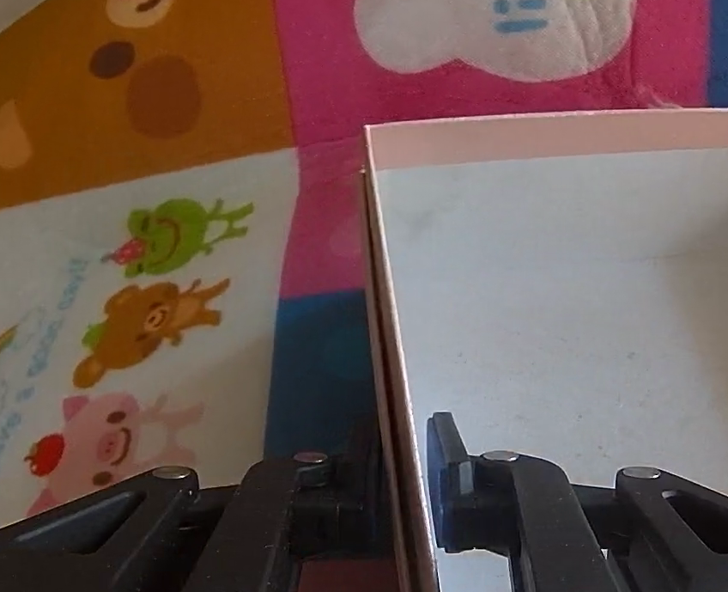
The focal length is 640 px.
Query: how far away is the play mat at pixel (124, 67) from the surface at (651, 247)
Measure in cm. No need to be exact. Leave out the unit.
Result: 24
Query: how far away is the surface at (473, 253) from the surface at (423, 349)
Measure in cm. No need to be exact. Leave out the unit.
Result: 4
Query: how far away is the surface at (367, 374) from the surface at (145, 565)
Measure in cm. No need to be exact. Leave out the unit.
Result: 14
Query: how far away is the surface at (294, 202) from the surface at (213, 336)
Measure in cm. No need to be exact. Leave out the unit.
Result: 8
Query: how about the play mat at pixel (124, 67), is it farther than 10 centimeters from the camera
Yes or no?
Result: yes
Query: Where along the depth axis is the surface at (423, 349), counting from the camera in cm? No need to be exact. Leave out the unit.
Result: 19
Query: Which is further off, the surface at (145, 565) or the surface at (473, 253)?
Result: surface at (473, 253)
